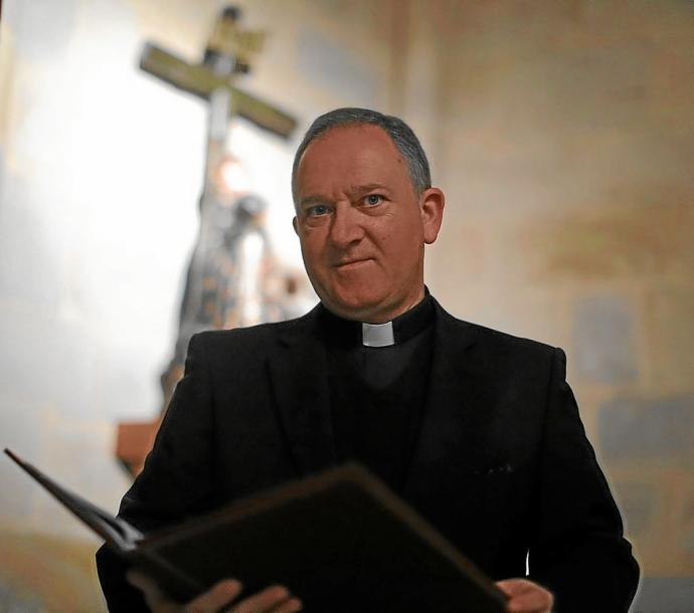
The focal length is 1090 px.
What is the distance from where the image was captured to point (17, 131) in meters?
3.74

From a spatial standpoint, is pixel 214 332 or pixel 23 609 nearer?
pixel 214 332

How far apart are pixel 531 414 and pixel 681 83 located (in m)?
2.95

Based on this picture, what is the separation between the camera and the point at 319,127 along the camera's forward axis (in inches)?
90.6

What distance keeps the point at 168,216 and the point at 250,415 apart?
92.0 inches

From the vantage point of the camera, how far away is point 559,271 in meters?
4.80

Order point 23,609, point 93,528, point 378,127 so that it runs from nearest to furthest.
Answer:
point 93,528, point 378,127, point 23,609

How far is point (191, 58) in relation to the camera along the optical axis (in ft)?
15.1

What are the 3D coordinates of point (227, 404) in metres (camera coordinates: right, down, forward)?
(-0.24, 0.20, 2.19)

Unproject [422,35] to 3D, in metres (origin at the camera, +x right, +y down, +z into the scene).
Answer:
(0.38, -1.37, 5.50)

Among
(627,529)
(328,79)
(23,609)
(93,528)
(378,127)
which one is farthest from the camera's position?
(328,79)

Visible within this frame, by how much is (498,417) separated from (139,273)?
236cm

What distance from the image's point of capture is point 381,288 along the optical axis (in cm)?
222

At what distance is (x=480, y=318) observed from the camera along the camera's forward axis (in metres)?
4.98

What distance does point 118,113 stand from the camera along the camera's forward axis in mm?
4215

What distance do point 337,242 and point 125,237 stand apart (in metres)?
2.18

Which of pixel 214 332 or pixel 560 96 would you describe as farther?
pixel 560 96

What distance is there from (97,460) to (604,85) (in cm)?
273

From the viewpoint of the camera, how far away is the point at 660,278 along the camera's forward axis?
451 centimetres

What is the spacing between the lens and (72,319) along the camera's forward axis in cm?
390

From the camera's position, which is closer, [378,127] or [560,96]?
[378,127]

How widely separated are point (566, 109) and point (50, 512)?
285 centimetres

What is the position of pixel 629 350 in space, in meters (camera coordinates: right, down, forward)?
(1.16, 0.18, 4.50)
